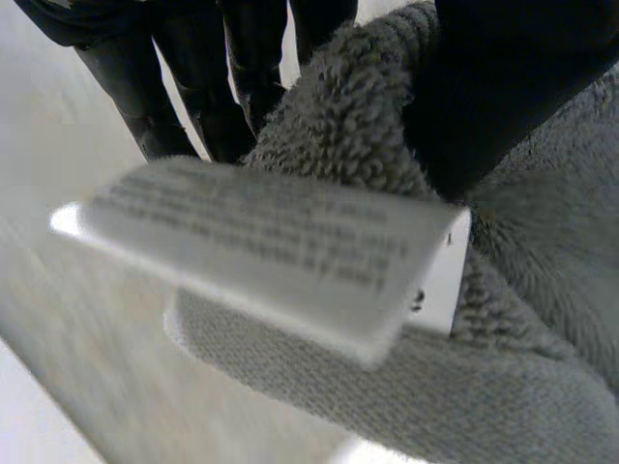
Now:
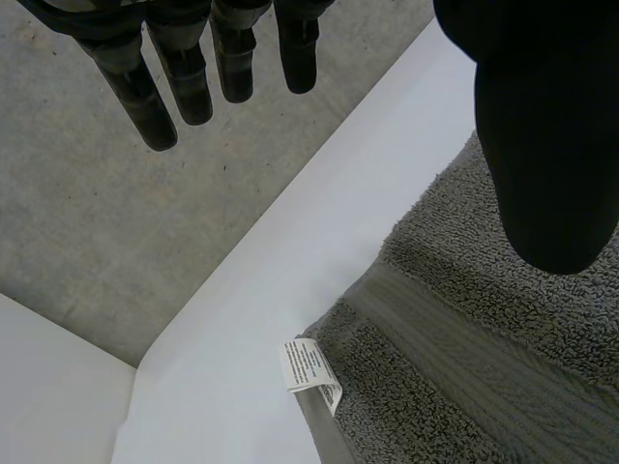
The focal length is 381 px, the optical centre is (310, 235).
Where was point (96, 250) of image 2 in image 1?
[207, 437]
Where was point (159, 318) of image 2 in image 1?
out of view
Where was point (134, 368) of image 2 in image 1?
out of view
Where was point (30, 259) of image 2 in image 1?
[148, 438]
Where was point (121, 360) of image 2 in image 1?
out of view
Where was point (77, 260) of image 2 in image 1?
[188, 445]
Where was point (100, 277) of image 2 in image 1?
out of view
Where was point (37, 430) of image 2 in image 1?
out of view
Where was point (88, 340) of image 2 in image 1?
out of view
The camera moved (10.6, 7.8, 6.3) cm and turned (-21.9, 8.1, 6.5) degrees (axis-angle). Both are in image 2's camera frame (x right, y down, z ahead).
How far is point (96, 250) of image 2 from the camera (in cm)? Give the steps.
Same point in image 1: (207, 437)
Lens distortion: small
With the camera's turn undone = (207, 437) rotated by (21.9, -8.1, -6.5) degrees = (177, 292)
Parallax in x = 177 − 96 = 81 px
Pixels from centre = 177 − 310 = -133 px
Depth = (focal length × move right − pixels from centre × move ahead) ÷ parallax = (381 × 10.6 − (-133) × 6.3) ÷ 81 = (4038.6 − (-837.9)) ÷ 81 = 4876.5 ÷ 81 = 60.2 cm
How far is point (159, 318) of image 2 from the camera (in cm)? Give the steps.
Same point in image 1: out of view, so can't triangulate
Depth by eye ≈ 64.5 cm
